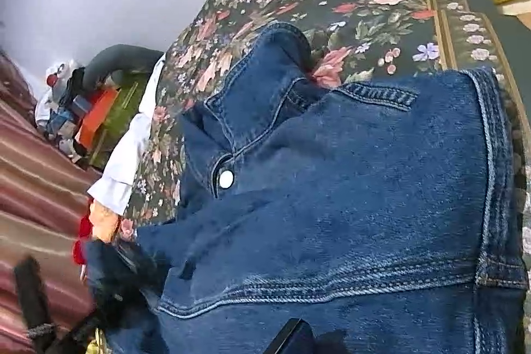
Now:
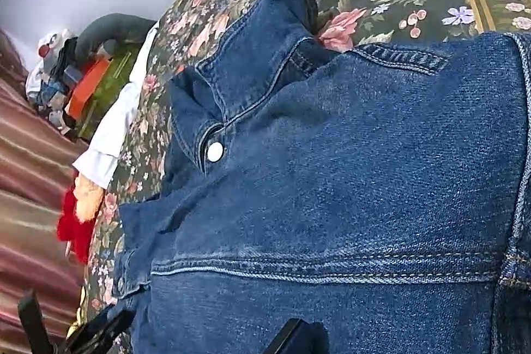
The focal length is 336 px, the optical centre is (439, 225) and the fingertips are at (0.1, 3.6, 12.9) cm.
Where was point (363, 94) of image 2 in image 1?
[348, 127]
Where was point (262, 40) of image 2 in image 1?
[262, 80]
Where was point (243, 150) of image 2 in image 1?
[251, 178]
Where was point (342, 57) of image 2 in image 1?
[330, 95]
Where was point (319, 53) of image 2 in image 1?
[311, 91]
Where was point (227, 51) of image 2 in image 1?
[232, 89]
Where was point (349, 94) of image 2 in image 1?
[336, 127]
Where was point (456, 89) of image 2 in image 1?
[425, 125]
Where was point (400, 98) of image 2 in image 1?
[380, 133]
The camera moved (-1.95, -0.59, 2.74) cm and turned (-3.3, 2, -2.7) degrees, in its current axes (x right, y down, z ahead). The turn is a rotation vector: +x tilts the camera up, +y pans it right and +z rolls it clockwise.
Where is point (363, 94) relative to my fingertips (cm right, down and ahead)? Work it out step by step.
In image 1: (348, 127)
Lens distortion: noticeable, but triangulation still works here
With the camera's turn undone = (348, 127) rotated by (3.3, -2, 2.7) degrees = (339, 100)
Shift in x = 339 - 363 = -24 px
Pixels from centre = 339 - 439 = -100 px
Depth = (focal length * move right - pixels from centre * move ahead) / shift = (336 * (-1.95) - (-100) * 2.74) / (-24) = (-655.2 - (-274)) / (-24) = -381.2 / (-24) = 15.9 cm
Right of the camera ~ -3.9 cm
Down from the camera ~ -6.7 cm
Offset = (right, down, depth) - fingertips = (-3.9, -6.7, 15.9) - (0.1, 3.6, 12.9) = (-4.0, -10.3, 3.0) cm
Between the fingers? no
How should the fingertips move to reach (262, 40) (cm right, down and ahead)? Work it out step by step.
In image 1: (262, 80)
Lens distortion: too large to triangulate
Depth ~ 18.7 cm
Right of the camera ~ -12.6 cm
Down from the camera ~ -13.1 cm
Offset = (right, down, depth) - fingertips = (-12.6, -13.1, 18.7) - (0.1, 3.6, 12.9) = (-12.7, -16.7, 5.8) cm
Between the fingers? no
